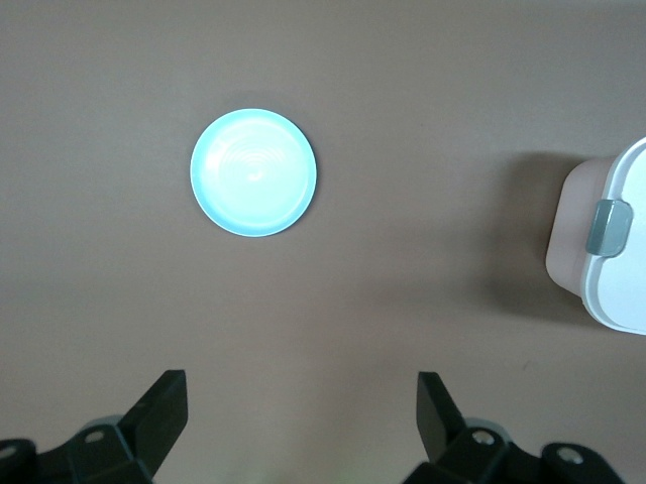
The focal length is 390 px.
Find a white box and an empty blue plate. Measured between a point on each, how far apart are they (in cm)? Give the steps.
White box: at (617, 291), depth ≈ 45.5 cm
Empty blue plate: at (253, 172), depth ≈ 58.3 cm
Gap in the image plane ≈ 47.8 cm
Depth gap = 58.3 - 45.5 = 12.8 cm
Total distance = sqrt(gap in the image plane^2 + depth gap^2) = sqrt(47.8^2 + 12.8^2) = 49.5 cm
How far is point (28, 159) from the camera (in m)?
0.592
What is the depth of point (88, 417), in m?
0.653
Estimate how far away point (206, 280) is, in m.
0.616
